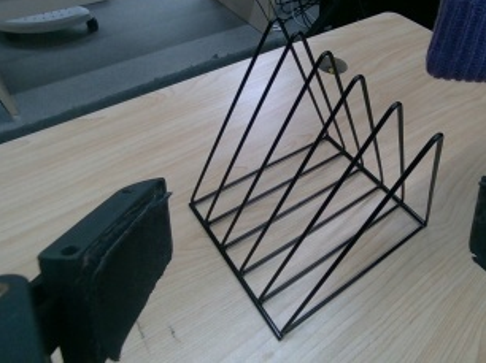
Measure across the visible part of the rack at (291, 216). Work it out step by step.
Actual span ≈ 24.1 cm
Edge pixels: (220, 132), (387, 256)
Apparent span = √((387 - 220)² + (256 - 132)²) = 208 px
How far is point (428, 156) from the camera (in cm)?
43.1
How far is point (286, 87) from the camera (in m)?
0.500
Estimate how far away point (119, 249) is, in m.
0.068
